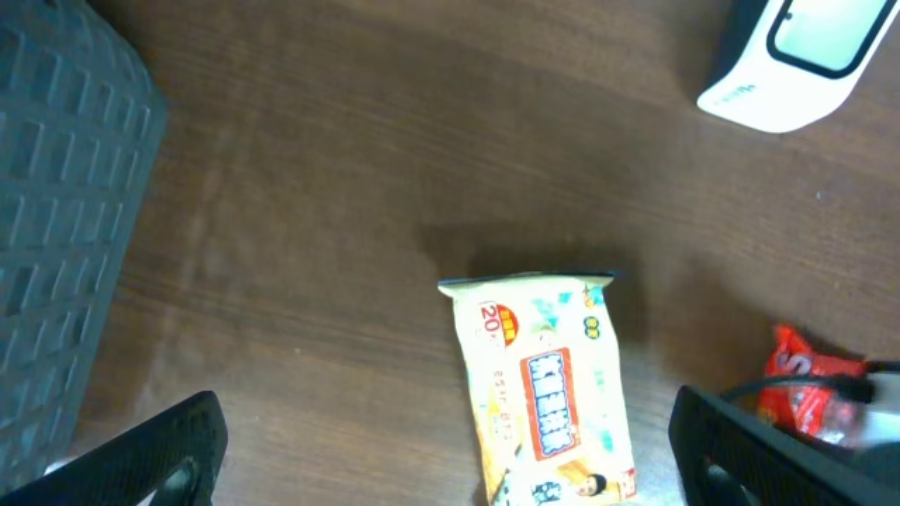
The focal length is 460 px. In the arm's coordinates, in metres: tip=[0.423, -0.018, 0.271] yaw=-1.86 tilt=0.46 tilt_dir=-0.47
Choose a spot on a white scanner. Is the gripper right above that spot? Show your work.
White scanner: at (798, 42)
Going straight down, the gripper lands at: (419, 292)
Error right in the picture ≈ 0.267 m
Error up in the picture ≈ 0.188 m
Picture right, in the arm's axes = (cos(yaw), sin(yaw)) = (cos(-1.86), sin(-1.86)) = (-0.285, -0.958)
Picture up, in the arm's axes = (-sin(yaw), cos(yaw)) = (0.958, -0.285)
Move = error right × picture right + error up × picture up = 0.267 × (-0.285, -0.958) + 0.188 × (0.958, -0.285) = (0.104, -0.309) m
New position = tip + move = (0.423, -0.018) + (0.104, -0.309) = (0.527, -0.327) m
Distance to move = √(0.104² + (-0.309)²) = 0.326 m
Lined up (within 0.02 m)? 0.326 ≥ 0.02, so no
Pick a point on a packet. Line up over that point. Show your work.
Packet: at (536, 332)
Going straight down, the gripper lands at: (419, 292)
Error right in the picture ≈ 0.087 m
Error up in the picture ≈ -0.025 m
Picture right, in the arm's axes = (cos(yaw), sin(yaw)) = (cos(-1.86), sin(-1.86)) = (-0.285, -0.958)
Picture up, in the arm's axes = (-sin(yaw), cos(yaw)) = (0.958, -0.285)
Move = error right × picture right + error up × picture up = 0.087 × (-0.285, -0.958) + (-0.025) × (0.958, -0.285) = (-0.049, -0.076) m
New position = tip + move = (0.423, -0.018) + (-0.049, -0.076) = (0.374, -0.094) m
Distance to move = √((-0.049)² + (-0.076)²) = 0.090 m
Lined up already (within 0.02 m)? 0.090 ≥ 0.02, so no
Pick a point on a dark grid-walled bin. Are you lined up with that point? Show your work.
Dark grid-walled bin: at (82, 104)
Going straight down, the gripper lands at: (419, 292)
Error right in the picture ≈ -0.181 m
Error up in the picture ≈ 0.109 m
Picture right, in the arm's axes = (cos(yaw), sin(yaw)) = (cos(-1.86), sin(-1.86)) = (-0.285, -0.958)
Picture up, in the arm's axes = (-sin(yaw), cos(yaw)) = (0.958, -0.285)
Move = error right × picture right + error up × picture up = -0.181 × (-0.285, -0.958) + 0.109 × (0.958, -0.285) = (0.156, 0.142) m
New position = tip + move = (0.423, -0.018) + (0.156, 0.142) = (0.579, 0.124) m
Distance to move = √(0.156² + 0.142²) = 0.211 m
Lined up (within 0.02 m)? 0.211 ≥ 0.02, so no
